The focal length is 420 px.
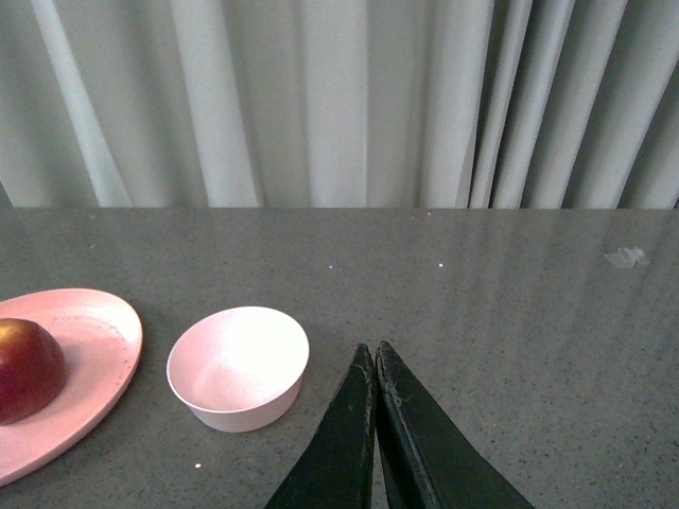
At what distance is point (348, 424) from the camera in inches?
2.82

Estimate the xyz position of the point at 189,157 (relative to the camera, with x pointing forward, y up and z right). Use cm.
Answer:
(68.7, 16.7, -24.5)

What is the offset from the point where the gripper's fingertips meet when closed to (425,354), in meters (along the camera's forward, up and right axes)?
(0.320, -0.072, 0.078)

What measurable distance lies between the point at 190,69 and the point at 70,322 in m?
0.363

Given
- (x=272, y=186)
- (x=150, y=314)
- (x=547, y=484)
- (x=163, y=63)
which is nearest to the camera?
(x=547, y=484)

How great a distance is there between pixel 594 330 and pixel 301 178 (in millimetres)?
462

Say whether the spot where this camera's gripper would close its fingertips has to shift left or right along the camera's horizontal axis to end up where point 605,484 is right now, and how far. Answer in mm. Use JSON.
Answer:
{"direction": "right", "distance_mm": 189}

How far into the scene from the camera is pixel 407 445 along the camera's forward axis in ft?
0.229

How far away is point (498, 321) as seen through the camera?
1.518 ft

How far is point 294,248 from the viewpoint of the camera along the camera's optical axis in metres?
0.597

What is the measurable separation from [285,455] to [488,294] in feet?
0.989

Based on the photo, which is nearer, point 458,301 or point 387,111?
point 458,301

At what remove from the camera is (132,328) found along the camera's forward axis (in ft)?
1.413

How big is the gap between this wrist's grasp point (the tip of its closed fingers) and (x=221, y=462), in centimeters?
28.1

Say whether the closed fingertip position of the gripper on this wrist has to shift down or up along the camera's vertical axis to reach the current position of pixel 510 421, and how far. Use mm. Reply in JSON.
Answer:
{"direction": "down", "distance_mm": 114}

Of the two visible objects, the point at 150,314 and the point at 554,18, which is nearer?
the point at 150,314

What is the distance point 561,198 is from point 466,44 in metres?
0.306

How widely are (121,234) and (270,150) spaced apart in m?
0.260

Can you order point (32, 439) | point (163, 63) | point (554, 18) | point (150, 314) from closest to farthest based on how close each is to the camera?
point (32, 439) → point (150, 314) → point (554, 18) → point (163, 63)

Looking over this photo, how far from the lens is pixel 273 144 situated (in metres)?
0.664

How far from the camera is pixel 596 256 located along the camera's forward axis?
1.886 ft

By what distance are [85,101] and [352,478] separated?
2.311ft

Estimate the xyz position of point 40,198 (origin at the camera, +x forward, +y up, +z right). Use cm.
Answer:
(71.6, 10.4, -51.1)

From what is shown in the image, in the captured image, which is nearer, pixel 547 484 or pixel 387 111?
pixel 547 484

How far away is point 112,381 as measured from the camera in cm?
38.4

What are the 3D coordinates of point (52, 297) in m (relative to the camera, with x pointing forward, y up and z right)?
(0.466, -0.042, -0.320)

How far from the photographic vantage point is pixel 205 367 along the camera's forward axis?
0.397 metres
